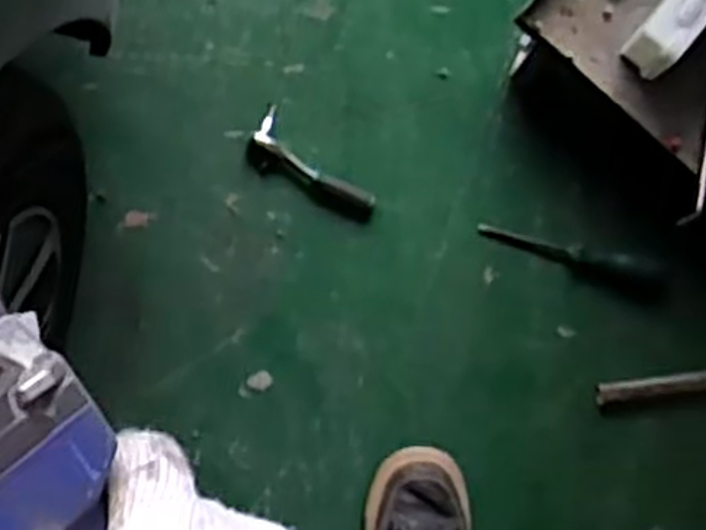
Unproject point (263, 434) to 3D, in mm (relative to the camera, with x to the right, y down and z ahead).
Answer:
(-96, 182, 1128)

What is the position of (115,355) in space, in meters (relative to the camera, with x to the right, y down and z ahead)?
(-0.251, 0.095, 1.104)

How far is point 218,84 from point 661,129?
17.47 inches

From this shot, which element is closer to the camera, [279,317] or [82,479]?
[82,479]

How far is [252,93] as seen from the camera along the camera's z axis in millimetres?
1079

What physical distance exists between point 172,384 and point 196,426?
5.3cm

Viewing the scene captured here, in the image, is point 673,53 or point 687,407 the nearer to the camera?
point 673,53

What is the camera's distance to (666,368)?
117.7 cm

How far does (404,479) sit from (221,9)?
52.0cm

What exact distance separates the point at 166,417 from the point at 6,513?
0.871 m

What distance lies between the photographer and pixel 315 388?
111.9cm

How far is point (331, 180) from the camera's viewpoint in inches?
42.34

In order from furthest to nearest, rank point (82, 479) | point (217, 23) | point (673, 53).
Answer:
point (217, 23) → point (673, 53) → point (82, 479)

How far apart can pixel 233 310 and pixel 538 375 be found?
337 millimetres

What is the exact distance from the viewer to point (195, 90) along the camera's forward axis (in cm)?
107.6

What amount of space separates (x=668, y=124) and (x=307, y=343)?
0.426 metres

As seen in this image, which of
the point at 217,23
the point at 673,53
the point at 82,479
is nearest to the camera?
the point at 82,479

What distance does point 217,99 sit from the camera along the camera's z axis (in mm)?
1080

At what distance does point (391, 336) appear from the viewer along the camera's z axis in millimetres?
1126

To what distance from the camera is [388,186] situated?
110.7 centimetres

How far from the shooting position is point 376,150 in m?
1.102

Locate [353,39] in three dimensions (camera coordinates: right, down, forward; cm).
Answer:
(0.1, -23.3, 108.0)
